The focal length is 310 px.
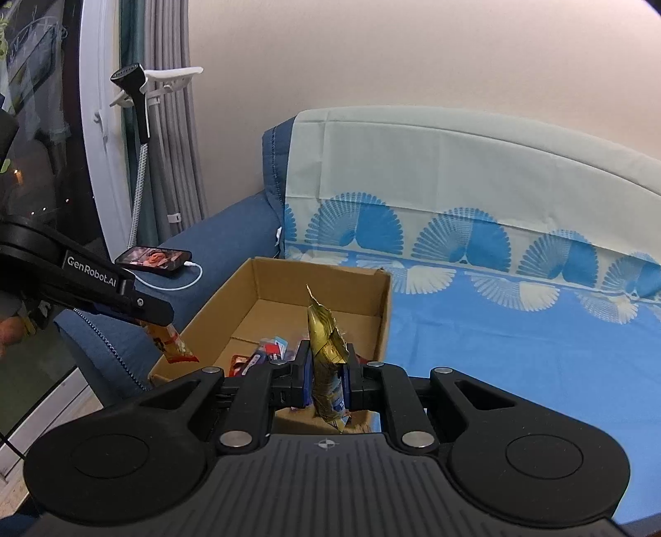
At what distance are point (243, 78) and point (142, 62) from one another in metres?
0.385

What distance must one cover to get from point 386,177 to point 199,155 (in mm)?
803

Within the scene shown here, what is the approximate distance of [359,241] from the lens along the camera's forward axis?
2.741 ft

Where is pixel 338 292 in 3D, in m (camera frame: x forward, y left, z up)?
(0.597, -0.020, -0.030)

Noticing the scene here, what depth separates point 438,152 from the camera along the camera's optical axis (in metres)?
0.700

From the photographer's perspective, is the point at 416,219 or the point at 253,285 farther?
the point at 416,219

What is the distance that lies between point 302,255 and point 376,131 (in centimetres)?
40.1

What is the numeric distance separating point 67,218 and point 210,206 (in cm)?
64.6

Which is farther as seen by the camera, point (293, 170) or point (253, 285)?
point (293, 170)

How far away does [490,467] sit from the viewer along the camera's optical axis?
44 mm

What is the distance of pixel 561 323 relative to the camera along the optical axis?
1.825 ft

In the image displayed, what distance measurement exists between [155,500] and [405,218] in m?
0.799

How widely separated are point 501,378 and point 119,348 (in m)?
0.630

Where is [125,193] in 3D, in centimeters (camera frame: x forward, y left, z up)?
(101.7, 81.0, 33.1)

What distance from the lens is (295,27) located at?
76.9 centimetres

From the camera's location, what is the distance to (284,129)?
79.9cm

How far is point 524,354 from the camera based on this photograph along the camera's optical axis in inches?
19.85

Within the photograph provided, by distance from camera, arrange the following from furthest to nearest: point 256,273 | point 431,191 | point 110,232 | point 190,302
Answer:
1. point 110,232
2. point 431,191
3. point 256,273
4. point 190,302

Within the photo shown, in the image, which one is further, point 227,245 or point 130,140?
point 130,140

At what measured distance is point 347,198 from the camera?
0.806 meters

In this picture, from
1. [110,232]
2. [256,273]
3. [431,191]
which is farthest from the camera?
[110,232]

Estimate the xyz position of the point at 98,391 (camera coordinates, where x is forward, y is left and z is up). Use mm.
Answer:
(399, 396, -199)

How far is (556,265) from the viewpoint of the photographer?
67.3 centimetres
